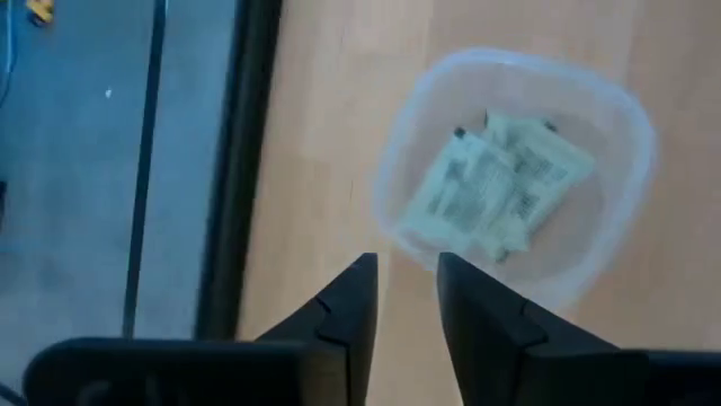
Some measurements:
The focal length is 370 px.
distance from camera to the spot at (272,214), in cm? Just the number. 23.1
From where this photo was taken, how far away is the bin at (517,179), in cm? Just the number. 17.1
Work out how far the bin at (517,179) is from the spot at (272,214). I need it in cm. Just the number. 14.5
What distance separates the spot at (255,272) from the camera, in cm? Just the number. 23.5
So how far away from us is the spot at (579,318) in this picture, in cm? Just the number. 16.8
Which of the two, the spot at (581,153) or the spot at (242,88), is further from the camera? spot at (242,88)
